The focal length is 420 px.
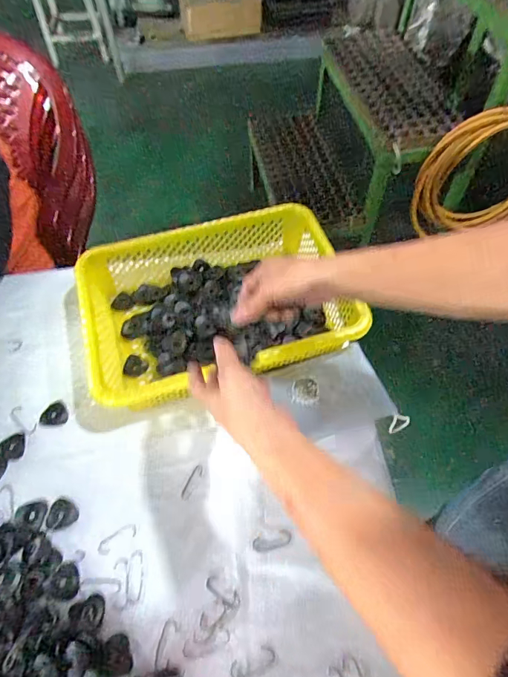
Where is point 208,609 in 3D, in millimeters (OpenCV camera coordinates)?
(-47, 281, 438)

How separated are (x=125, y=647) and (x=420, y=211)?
1237 millimetres

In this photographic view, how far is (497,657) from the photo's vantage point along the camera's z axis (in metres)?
0.170

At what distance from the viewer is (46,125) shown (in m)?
0.977

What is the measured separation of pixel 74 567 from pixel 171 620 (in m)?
0.120

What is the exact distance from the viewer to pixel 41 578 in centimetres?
44.9

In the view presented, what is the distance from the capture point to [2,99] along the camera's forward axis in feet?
3.016

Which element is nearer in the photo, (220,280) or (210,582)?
(210,582)

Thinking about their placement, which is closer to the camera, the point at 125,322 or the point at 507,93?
the point at 125,322

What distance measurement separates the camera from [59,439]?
1.780ft

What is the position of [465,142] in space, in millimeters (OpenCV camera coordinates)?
(510, -475, 1020)

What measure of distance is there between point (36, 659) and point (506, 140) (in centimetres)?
132.8

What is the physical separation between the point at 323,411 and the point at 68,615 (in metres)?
0.352

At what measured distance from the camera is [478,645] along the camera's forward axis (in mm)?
175

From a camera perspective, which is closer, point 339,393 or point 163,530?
point 163,530

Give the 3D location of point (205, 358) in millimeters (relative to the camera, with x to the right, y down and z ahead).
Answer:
(-67, 27, 578)

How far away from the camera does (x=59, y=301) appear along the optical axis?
65.5 centimetres

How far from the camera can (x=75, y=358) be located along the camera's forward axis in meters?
0.598

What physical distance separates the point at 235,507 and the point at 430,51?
5.553ft

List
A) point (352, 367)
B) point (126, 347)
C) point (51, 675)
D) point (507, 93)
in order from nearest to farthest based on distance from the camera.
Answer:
point (51, 675)
point (352, 367)
point (126, 347)
point (507, 93)

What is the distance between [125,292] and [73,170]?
16.11 inches

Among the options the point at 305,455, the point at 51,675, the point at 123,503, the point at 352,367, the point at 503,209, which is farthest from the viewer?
the point at 503,209

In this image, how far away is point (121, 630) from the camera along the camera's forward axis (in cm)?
42.7
